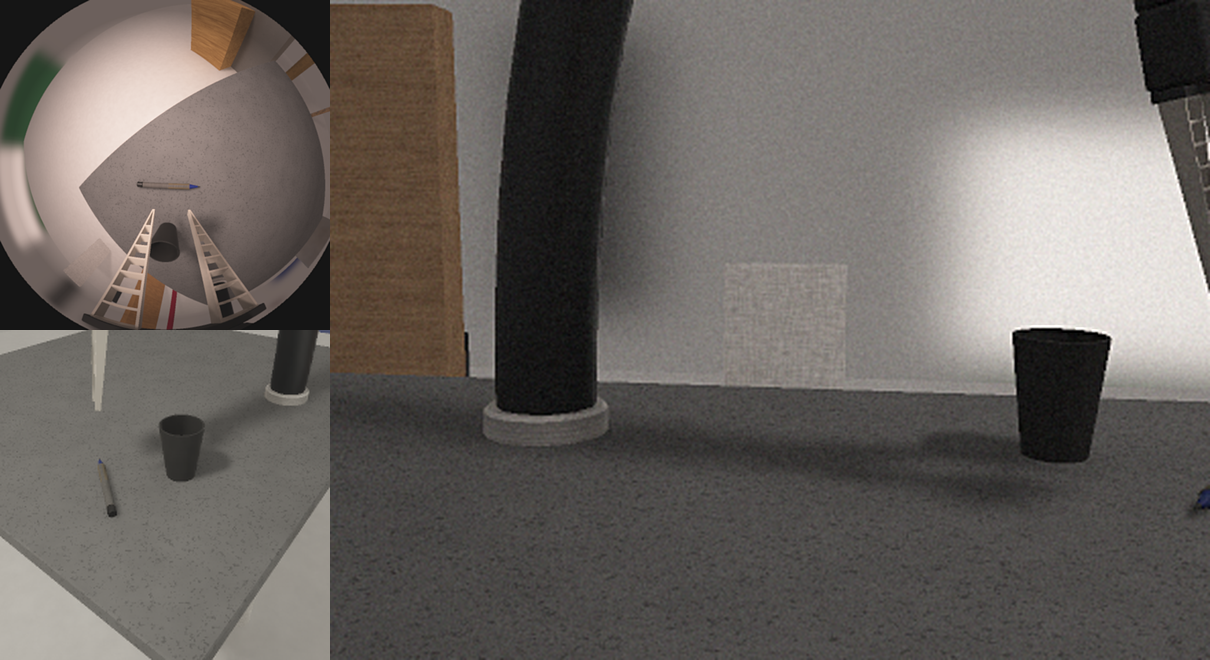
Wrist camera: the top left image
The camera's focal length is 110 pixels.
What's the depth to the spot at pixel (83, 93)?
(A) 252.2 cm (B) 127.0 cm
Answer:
B
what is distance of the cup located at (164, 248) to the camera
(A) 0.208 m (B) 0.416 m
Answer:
A
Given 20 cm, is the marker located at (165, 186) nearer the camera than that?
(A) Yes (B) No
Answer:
B
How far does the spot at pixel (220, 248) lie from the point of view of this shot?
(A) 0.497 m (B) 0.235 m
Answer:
B
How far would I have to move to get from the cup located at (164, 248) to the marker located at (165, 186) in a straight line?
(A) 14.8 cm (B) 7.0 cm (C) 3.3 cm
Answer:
A
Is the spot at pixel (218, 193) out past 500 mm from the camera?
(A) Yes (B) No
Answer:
B
